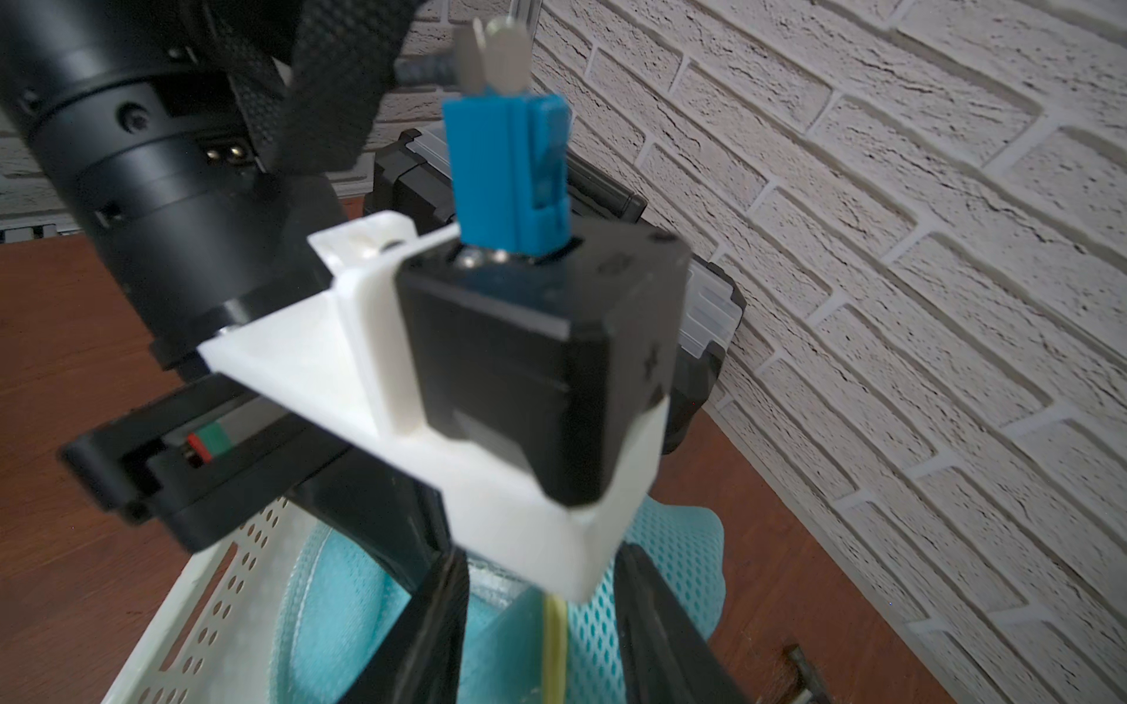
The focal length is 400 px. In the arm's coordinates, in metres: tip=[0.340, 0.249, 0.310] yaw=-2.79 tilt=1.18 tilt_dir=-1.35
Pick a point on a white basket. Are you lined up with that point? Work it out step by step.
White basket: at (201, 653)
Going straight down, the gripper lands at: (434, 660)
Gap right in the image ≈ -0.154 m
Gap up in the image ≈ -0.002 m
Image right, in the arm's axes = (cos(yaw), sin(yaw)) = (cos(-2.79), sin(-2.79)) = (-0.939, -0.344)
Image up, in the arm's axes = (-sin(yaw), cos(yaw)) = (0.344, -0.939)
Move = gap right × image right + gap up × image up = -0.154 × (-0.939, -0.344) + (-0.002) × (0.344, -0.939) = (0.144, 0.055) m
Goal = tip + move = (0.340, 0.249) + (0.144, 0.055) = (0.484, 0.304) m
Length of the move = √(0.144² + 0.055²) = 0.154 m
Lined up (within 0.02 m)? 0.154 ≥ 0.02, so no
